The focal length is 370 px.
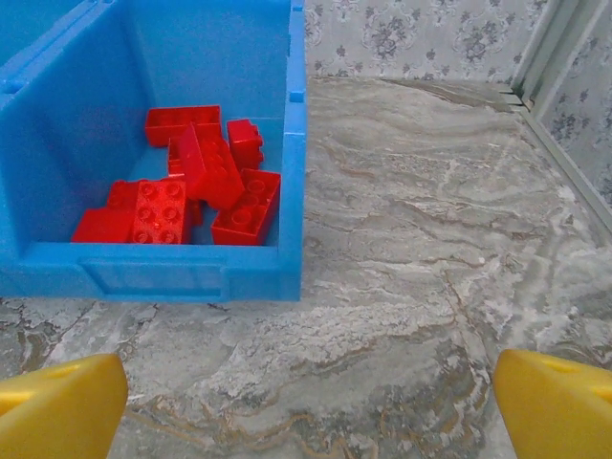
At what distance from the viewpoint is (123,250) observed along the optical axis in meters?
0.189

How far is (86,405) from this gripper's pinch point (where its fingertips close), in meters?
0.050

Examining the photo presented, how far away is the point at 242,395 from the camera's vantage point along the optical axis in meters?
0.198

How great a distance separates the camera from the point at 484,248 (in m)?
0.276

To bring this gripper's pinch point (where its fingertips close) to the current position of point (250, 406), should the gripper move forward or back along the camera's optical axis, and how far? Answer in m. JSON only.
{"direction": "forward", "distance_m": 0.101}

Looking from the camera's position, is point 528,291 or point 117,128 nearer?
point 528,291

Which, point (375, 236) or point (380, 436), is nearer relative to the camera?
point (380, 436)

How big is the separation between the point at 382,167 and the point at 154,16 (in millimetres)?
228

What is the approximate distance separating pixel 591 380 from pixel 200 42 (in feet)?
1.117

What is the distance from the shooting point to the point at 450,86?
0.447m

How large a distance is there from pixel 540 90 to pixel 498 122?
14.1 centimetres

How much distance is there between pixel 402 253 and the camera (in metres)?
0.269

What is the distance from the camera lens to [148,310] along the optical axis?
0.230 m

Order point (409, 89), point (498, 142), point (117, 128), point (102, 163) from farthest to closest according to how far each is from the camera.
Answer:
point (409, 89) → point (498, 142) → point (117, 128) → point (102, 163)

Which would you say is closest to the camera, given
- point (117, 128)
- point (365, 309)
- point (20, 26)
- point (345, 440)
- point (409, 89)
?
point (345, 440)

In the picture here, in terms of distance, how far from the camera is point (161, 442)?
182 mm

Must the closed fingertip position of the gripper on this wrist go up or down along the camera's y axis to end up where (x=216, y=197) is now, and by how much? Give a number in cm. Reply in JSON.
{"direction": "up", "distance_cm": 5.6}

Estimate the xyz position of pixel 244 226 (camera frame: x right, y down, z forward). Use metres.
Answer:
(-0.041, -0.002, 0.245)

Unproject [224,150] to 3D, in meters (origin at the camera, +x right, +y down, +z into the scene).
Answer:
(-0.059, -0.057, 0.267)

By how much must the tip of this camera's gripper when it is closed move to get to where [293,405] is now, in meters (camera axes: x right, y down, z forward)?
(-0.009, 0.057, 0.102)

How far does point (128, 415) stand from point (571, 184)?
15.09 inches

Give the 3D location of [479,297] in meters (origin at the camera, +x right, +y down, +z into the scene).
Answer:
(0.114, 0.045, 0.246)

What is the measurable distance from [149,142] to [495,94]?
0.389 meters

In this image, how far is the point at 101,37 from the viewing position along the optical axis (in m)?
0.258

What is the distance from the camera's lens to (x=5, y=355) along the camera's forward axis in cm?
20.7

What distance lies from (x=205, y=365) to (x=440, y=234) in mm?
189

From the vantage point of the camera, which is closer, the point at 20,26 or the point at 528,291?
the point at 528,291
